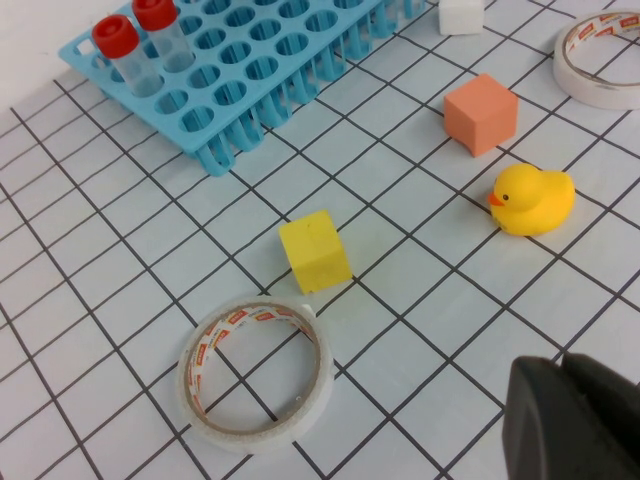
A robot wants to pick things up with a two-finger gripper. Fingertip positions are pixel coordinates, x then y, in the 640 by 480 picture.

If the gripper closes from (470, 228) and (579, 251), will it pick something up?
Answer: No

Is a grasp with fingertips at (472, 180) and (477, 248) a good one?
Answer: No

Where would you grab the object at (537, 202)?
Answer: [[478, 198], [584, 212]]

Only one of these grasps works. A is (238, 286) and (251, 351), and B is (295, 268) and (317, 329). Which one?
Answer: A

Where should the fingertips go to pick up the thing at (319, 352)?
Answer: [[173, 432], [222, 398]]

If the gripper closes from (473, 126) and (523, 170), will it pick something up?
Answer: No

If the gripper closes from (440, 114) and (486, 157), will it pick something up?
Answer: Yes

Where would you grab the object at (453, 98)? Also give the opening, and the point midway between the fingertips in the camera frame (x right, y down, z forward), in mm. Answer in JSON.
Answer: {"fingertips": [[429, 108], [536, 145]], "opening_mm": 85, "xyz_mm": [114, -86, 442]}

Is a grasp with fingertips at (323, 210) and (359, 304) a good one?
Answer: Yes

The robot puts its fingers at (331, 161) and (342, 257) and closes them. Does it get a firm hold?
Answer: No

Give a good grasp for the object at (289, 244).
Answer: [[277, 276], [358, 247]]

